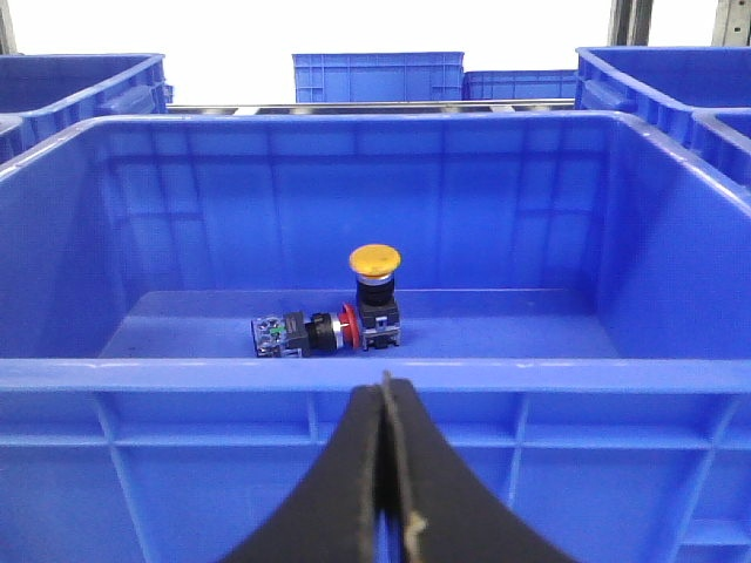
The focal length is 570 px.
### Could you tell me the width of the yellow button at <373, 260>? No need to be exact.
Somewhere near 4 centimetres.

